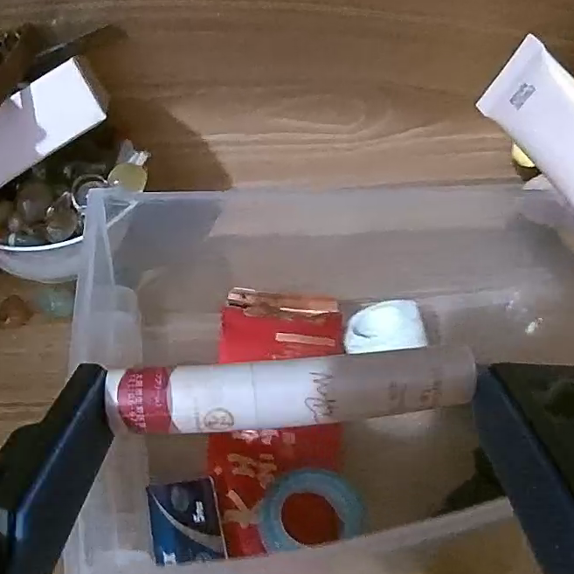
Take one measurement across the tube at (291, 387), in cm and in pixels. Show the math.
Actual size ≈ 1.5 cm
Edge pixels: (289, 359), (294, 427)
Apparent size = √((294 − 289)² + (427 − 359)²) = 68 px
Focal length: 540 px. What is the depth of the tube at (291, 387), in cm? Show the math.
Distance from the camera = focal length × actual size ÷ apparent size = 540 × 1.5 ÷ 68 = 11.9 cm
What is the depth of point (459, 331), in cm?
29.1
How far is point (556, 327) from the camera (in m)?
0.297
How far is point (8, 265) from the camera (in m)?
0.236
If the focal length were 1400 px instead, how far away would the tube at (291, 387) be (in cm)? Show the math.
Distance from the camera = focal length × actual size ÷ apparent size = 1400 × 1.5 ÷ 68 = 30.9 cm
